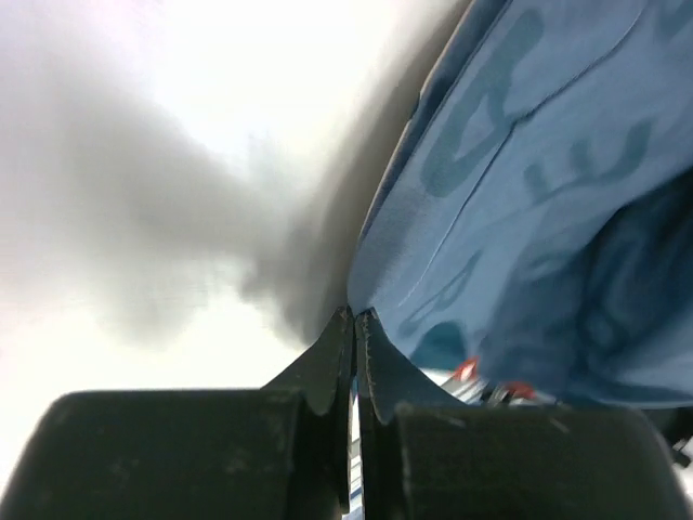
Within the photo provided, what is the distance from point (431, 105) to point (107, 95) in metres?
0.08

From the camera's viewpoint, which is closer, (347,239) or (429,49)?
(429,49)

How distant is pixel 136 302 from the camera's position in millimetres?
115

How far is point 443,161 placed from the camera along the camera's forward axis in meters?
0.13

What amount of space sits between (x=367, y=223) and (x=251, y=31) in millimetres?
65

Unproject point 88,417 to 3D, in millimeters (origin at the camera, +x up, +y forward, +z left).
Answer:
(-12, 33, 21)

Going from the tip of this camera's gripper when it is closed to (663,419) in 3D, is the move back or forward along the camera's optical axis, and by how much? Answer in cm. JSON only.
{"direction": "forward", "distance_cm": 22.6}

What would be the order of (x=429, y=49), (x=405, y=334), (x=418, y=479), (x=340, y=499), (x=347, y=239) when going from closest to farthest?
(x=418, y=479)
(x=340, y=499)
(x=429, y=49)
(x=347, y=239)
(x=405, y=334)

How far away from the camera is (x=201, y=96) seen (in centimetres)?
9.4

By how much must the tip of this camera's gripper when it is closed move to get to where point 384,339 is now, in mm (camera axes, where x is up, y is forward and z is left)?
(-1, -40, -8)

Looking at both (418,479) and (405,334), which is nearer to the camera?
(418,479)

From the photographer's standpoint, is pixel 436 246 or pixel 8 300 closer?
pixel 8 300

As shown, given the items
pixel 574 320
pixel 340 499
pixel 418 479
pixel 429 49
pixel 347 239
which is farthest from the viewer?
pixel 574 320

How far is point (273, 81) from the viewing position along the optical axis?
0.10 meters

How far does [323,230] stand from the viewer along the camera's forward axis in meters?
0.14

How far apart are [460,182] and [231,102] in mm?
80

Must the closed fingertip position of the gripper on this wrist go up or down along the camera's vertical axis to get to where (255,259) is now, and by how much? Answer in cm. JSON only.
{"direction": "up", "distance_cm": 2.0}

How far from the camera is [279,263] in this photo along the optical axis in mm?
140

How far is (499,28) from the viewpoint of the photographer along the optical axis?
11.7cm

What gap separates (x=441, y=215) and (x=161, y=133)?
91 mm

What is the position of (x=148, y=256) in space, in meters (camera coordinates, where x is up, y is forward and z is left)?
(0.001, 0.109, 0.053)

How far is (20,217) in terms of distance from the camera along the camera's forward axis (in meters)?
0.09

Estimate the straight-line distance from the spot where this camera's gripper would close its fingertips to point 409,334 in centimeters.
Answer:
4.6

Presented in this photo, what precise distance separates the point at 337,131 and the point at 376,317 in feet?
0.18

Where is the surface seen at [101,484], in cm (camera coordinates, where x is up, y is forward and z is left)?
(-1.6, 3.0, 1.8)

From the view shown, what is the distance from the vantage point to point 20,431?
0.12 m
